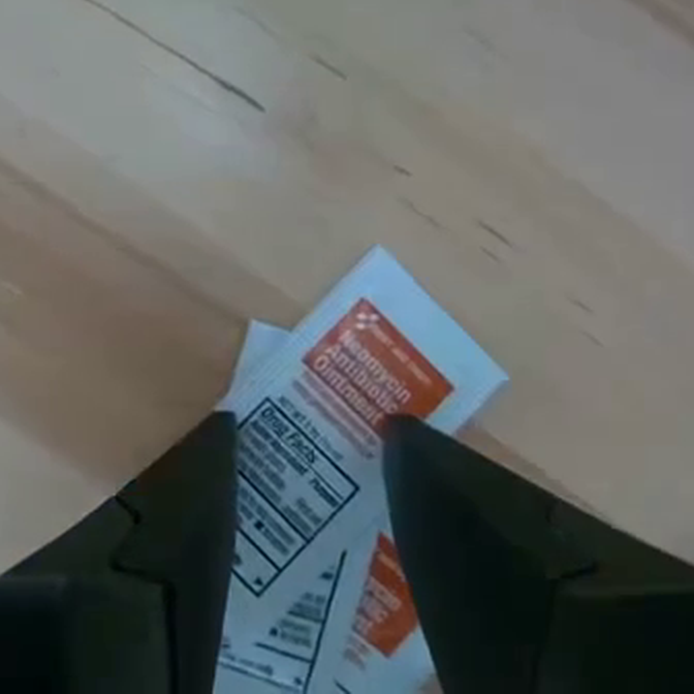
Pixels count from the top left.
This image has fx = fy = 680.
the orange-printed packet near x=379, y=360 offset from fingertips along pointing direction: 12 millimeters
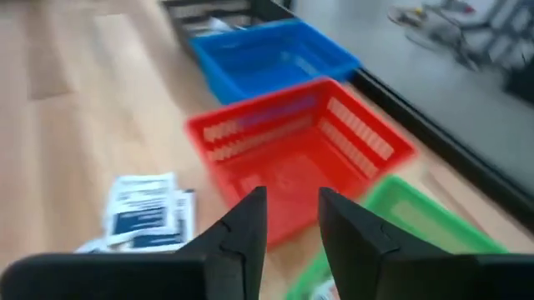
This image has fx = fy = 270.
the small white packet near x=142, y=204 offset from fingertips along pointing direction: 88 millimeters
